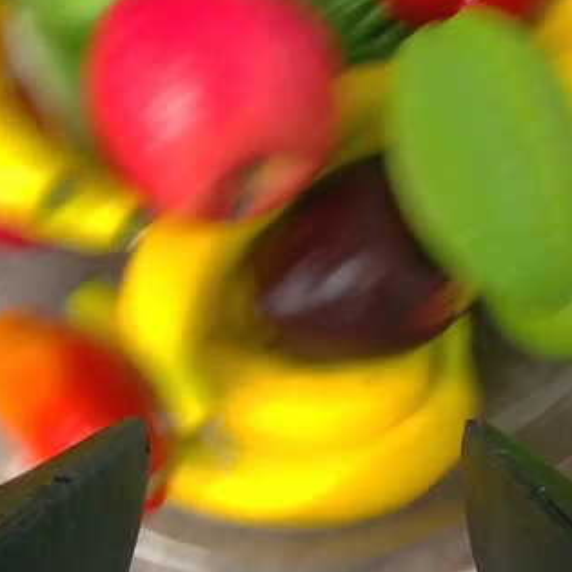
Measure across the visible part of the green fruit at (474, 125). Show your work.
Real size ≈ 9.4 cm
Opposite edges: (431, 25), (554, 307)
Apparent size = √((554 − 431)² + (307 − 25)²) = 308 px
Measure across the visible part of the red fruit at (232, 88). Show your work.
Real size ≈ 7.2 cm
Opposite edges: (86, 88), (333, 88)
Apparent size = 333 − 86 = 247 px
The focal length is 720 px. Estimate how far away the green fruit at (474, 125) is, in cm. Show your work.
Depth = focal length × real size / apparent size = 720 × 9.4 / 308 = 22.0 cm
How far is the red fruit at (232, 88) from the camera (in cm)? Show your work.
Depth = focal length × real size / apparent size = 720 × 7.2 / 247 = 21.0 cm
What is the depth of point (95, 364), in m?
0.254
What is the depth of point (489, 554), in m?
0.126
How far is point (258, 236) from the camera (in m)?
0.273
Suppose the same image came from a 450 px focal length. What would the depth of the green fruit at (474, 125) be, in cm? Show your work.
Depth = focal length × real size / apparent size = 450 × 9.4 / 308 = 13.7 cm
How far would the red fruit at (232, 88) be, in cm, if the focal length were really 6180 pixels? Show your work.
Depth = focal length × real size / apparent size = 6180 × 7.2 / 247 = 180.1 cm
